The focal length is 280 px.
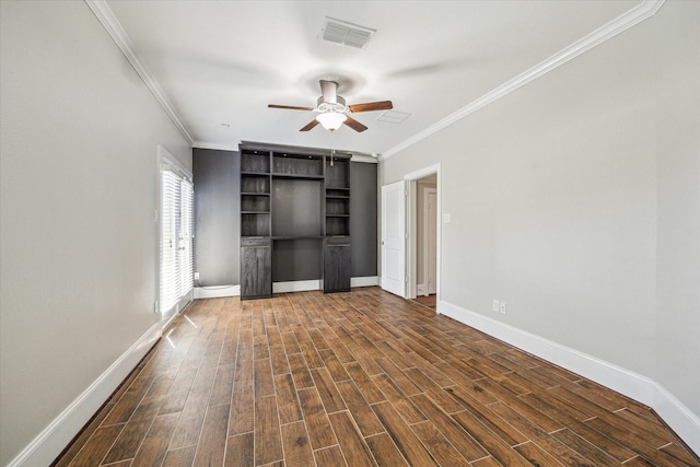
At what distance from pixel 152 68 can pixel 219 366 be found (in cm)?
287

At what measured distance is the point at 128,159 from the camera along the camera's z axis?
2469 mm

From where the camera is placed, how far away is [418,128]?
4.35 meters

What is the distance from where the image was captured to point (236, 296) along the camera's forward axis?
17.2ft

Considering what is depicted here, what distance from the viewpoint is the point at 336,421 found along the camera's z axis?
5.96 ft

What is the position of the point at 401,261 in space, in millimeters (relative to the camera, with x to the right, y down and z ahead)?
(942, 516, 5141)

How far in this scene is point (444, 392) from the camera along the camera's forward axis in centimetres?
215

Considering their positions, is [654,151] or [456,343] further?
[456,343]

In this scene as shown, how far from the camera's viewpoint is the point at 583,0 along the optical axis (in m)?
1.89

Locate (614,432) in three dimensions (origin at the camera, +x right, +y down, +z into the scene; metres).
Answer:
(1.60, 1.21, 1.72)

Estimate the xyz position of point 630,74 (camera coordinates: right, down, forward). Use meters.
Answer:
(2.04, -1.16, 2.06)

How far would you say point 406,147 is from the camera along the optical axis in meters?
5.07

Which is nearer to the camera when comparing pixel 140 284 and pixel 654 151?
pixel 654 151

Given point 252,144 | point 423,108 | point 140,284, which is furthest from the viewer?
point 252,144

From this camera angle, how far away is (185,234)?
14.4 feet

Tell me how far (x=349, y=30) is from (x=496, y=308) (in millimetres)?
3110

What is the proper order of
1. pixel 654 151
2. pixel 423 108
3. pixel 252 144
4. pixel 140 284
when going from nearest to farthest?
pixel 654 151, pixel 140 284, pixel 423 108, pixel 252 144

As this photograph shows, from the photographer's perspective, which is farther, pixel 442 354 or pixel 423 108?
pixel 423 108

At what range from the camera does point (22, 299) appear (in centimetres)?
135

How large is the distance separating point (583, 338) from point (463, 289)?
4.76ft

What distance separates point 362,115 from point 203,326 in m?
3.49

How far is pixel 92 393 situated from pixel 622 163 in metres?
4.05

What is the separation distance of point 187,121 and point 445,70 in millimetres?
3540
